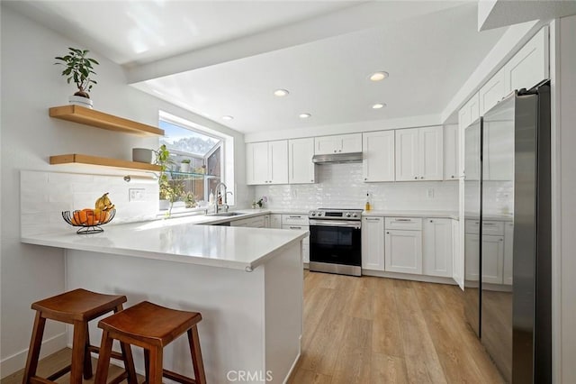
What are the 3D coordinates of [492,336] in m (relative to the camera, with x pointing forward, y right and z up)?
(1.63, 1.36, -0.96)

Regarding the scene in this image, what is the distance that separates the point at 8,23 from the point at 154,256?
1.88m

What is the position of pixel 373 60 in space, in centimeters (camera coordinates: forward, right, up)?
(204, 71, 109)

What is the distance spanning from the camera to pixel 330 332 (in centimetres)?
210

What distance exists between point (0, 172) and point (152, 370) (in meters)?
1.62

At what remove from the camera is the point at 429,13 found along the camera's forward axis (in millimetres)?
1509

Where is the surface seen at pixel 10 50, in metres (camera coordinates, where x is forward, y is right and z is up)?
(1.62, -1.83, 0.93)

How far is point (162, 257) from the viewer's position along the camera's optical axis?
1.21 metres

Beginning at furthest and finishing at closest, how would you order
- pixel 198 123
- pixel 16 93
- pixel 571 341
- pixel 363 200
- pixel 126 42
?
pixel 363 200 > pixel 198 123 > pixel 126 42 > pixel 16 93 > pixel 571 341

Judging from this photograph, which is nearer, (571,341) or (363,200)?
(571,341)

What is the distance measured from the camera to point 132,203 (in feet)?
7.94

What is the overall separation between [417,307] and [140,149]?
3171mm

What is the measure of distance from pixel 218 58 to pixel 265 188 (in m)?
2.97

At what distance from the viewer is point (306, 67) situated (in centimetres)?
213

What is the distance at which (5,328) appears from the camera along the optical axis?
1584 mm

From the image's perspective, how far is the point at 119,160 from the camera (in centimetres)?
213

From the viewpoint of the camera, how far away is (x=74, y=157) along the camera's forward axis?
1.73 m

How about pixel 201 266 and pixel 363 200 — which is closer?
pixel 201 266

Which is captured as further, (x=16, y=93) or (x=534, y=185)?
(x=16, y=93)

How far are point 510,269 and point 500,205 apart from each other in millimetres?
370

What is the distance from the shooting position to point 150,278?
1.53 meters

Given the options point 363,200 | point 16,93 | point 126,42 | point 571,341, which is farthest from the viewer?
point 363,200

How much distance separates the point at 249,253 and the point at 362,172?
3253 millimetres
